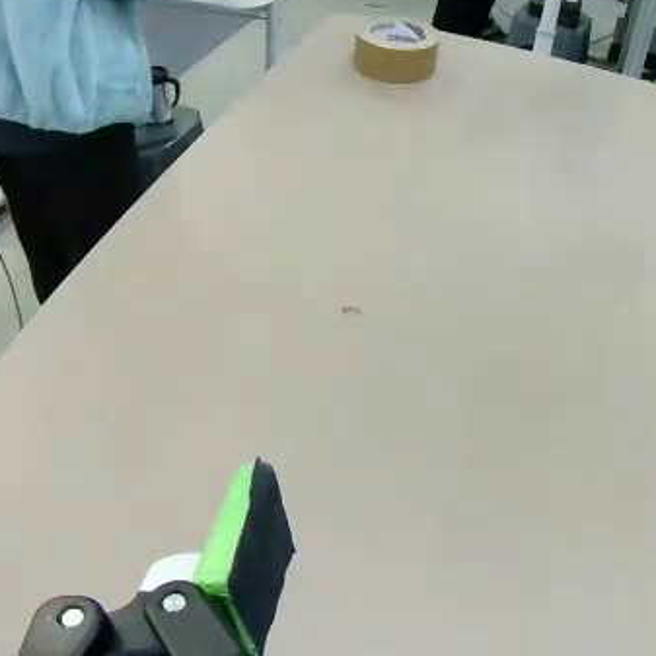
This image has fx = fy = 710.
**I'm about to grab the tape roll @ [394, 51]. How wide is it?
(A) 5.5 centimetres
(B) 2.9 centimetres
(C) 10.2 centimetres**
C

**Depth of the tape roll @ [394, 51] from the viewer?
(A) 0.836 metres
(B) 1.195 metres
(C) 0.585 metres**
A

